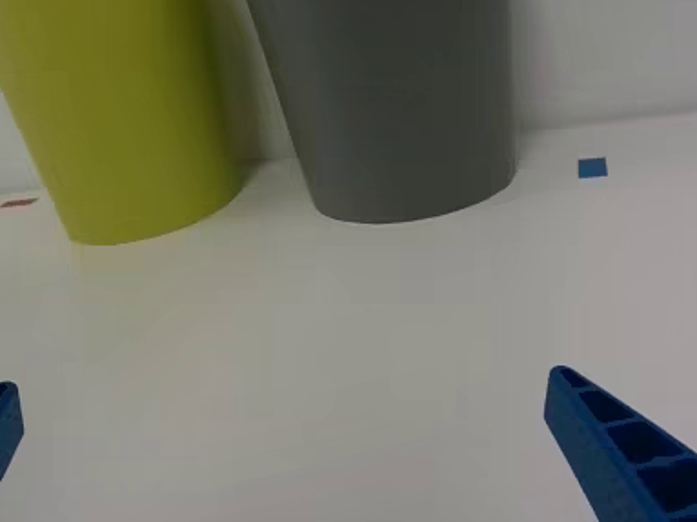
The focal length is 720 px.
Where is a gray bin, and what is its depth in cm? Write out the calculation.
Location: (383, 24)
Edges: (271, 67), (509, 13)
Apparent span = sqrt((509 - 271)^2 + (67 - 13)^2) = 244 px
Real span ≈ 16.2 cm
Distance from the camera = focal length * real span / apparent span = 720 * 16.2 / 244 = 47.8 cm
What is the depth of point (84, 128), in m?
0.538
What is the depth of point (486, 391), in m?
0.304
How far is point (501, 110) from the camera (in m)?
0.487
